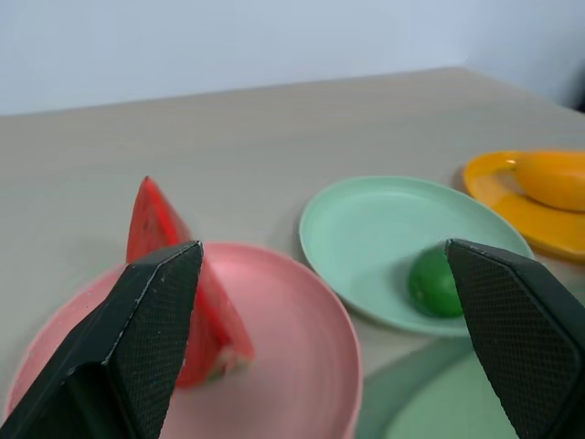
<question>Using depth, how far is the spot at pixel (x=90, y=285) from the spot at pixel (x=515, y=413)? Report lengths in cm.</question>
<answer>24.6 centimetres</answer>
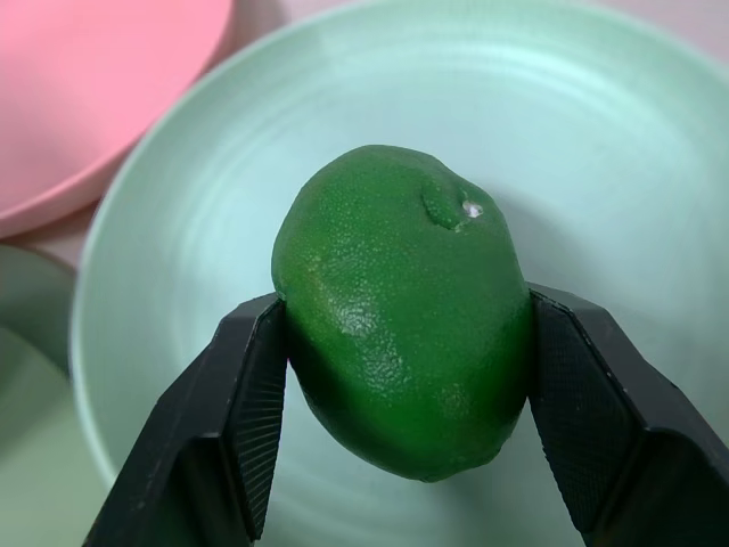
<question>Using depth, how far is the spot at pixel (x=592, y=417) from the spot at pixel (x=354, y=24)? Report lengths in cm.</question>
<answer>15.4 centimetres</answer>
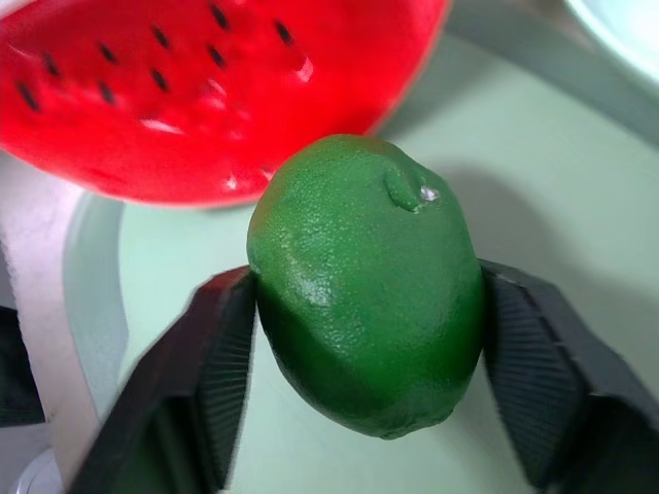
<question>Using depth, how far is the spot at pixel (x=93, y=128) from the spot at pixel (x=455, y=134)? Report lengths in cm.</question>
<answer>11.3 centimetres</answer>
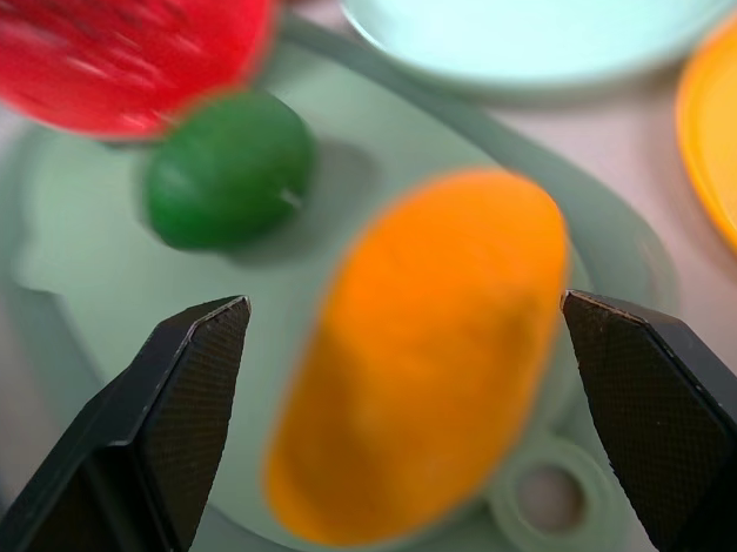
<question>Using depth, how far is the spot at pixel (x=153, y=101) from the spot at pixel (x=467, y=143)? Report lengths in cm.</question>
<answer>14.3 centimetres</answer>
